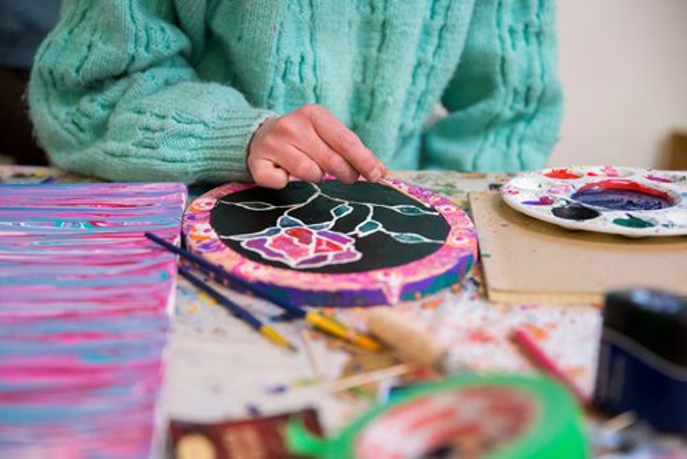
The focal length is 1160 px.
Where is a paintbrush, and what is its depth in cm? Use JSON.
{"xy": [272, 298], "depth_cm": 71.7}
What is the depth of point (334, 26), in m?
1.046
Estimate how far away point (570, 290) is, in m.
0.736
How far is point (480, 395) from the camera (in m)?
0.560
